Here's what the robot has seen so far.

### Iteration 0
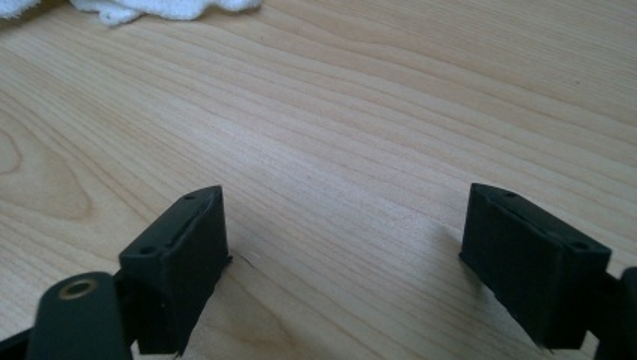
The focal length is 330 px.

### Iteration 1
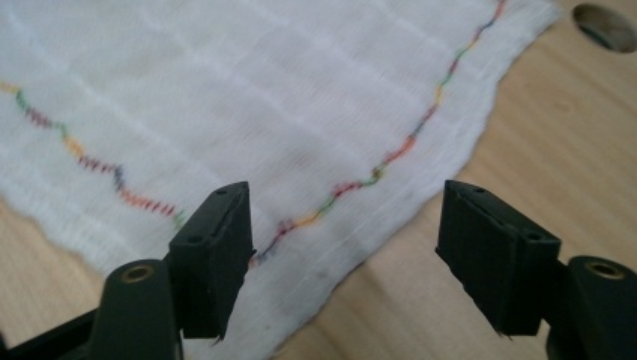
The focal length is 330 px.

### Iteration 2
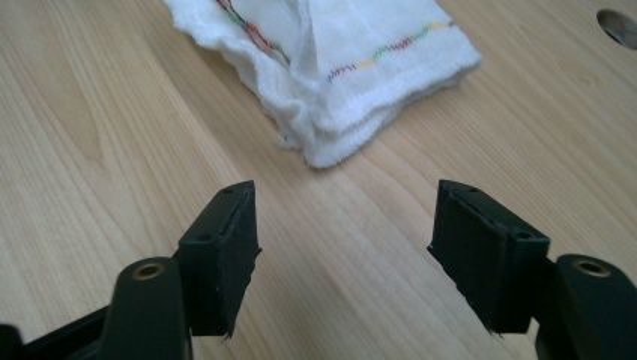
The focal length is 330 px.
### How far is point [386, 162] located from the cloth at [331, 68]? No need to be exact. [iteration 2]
6 cm

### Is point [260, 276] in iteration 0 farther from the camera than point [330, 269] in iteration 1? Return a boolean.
False

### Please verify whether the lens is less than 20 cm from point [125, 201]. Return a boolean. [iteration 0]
True

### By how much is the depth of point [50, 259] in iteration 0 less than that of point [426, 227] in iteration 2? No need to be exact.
6 cm

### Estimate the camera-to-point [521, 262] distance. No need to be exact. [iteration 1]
6 cm

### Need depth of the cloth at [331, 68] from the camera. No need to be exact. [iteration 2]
17 cm

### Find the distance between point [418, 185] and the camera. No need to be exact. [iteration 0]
12 cm

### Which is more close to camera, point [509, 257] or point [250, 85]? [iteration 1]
Point [509, 257]

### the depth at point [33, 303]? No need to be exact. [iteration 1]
11 cm

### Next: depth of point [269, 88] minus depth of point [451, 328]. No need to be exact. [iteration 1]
4 cm

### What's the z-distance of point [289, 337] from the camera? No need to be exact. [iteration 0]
9 cm

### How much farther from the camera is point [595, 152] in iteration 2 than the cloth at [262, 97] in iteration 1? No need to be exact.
5 cm

